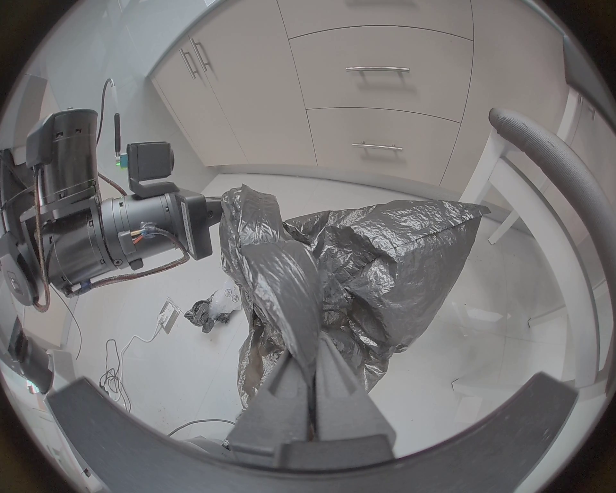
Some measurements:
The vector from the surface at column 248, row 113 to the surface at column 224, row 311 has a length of 0.70 m.
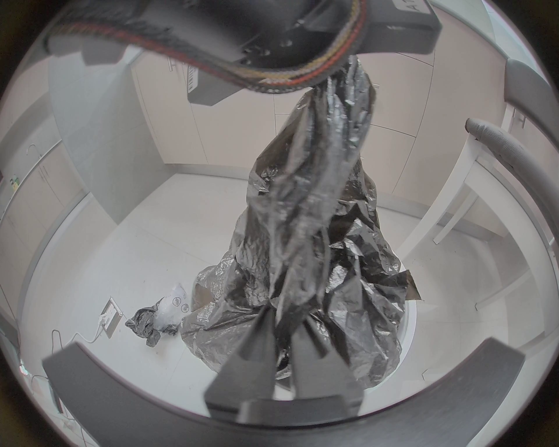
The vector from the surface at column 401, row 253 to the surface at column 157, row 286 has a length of 0.71 m.
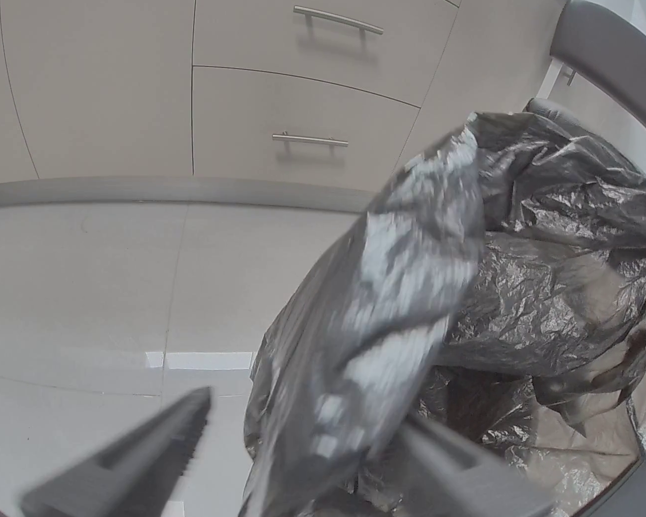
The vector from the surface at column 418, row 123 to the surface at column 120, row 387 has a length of 0.74 m.
